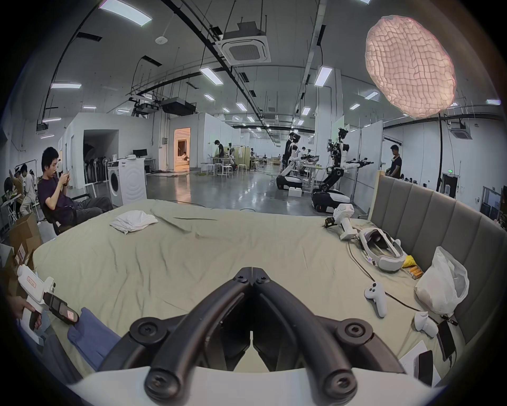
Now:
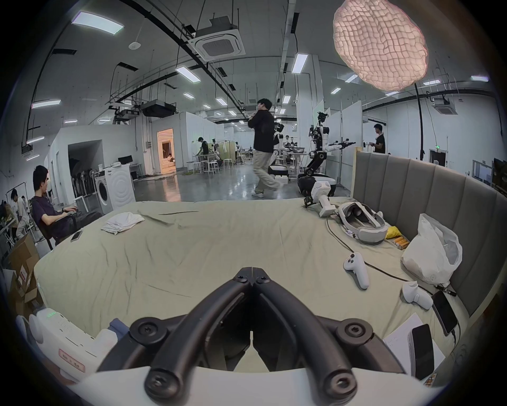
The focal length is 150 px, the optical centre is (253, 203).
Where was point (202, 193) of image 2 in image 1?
[213, 195]
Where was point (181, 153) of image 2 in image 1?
[196, 153]
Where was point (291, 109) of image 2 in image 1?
[310, 121]
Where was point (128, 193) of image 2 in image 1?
[139, 187]
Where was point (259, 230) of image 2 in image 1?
[282, 249]
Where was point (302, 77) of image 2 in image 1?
[323, 90]
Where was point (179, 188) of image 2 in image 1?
[191, 188]
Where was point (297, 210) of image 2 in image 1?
[319, 230]
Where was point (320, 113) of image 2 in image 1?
[341, 130]
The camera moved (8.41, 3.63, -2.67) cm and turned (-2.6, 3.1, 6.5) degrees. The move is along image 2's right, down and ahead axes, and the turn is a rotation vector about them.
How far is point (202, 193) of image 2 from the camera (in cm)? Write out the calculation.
Match in image 1: (213, 195)
Lens distortion: small
Without the rotation = (213, 195) rotated by (2.6, -3.1, -6.5) degrees = (203, 193)
Parallax in x = 203 - 202 = 1 px, too small to triangulate
Depth ~ 317.4 cm
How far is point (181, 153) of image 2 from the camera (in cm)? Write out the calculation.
Match in image 1: (196, 153)
Lens distortion: too large to triangulate
Depth ~ 647.9 cm
